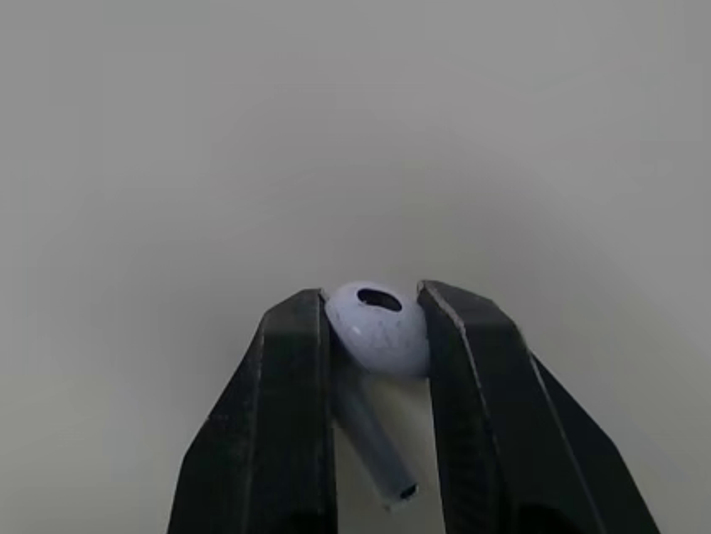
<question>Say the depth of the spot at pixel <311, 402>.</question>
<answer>approx. 6.9 cm</answer>
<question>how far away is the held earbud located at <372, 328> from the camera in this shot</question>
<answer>approx. 8.8 cm</answer>
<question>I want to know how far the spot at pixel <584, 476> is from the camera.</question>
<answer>approx. 6.4 cm</answer>
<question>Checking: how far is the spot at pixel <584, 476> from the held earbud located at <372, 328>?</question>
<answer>approx. 3.3 cm</answer>
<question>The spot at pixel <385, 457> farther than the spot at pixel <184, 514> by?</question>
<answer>approx. 3.1 cm</answer>
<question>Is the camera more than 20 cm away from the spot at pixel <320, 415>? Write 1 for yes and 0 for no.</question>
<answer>0</answer>
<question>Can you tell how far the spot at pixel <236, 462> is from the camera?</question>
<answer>approx. 6.5 cm</answer>
